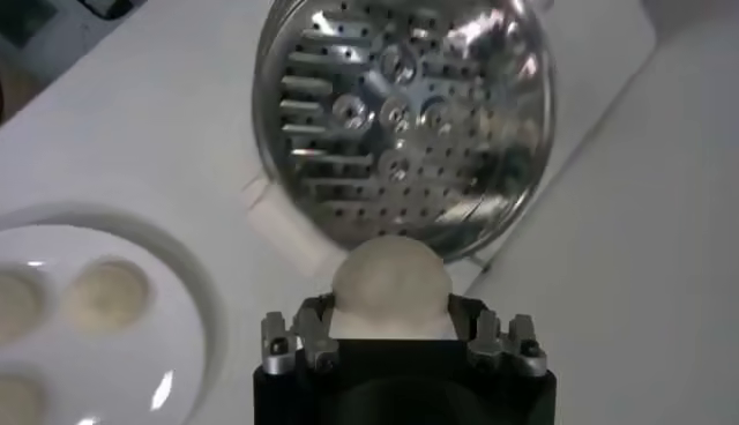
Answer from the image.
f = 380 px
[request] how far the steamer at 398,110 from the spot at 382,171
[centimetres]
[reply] 6.9 cm.
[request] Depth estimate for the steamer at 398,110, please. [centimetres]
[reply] 41.3 cm.
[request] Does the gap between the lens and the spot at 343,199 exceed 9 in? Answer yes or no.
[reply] Yes.
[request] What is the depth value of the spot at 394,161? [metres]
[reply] 0.423 m.
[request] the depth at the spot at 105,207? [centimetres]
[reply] 45.3 cm.
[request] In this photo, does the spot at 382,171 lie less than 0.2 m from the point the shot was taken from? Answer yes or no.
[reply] No.
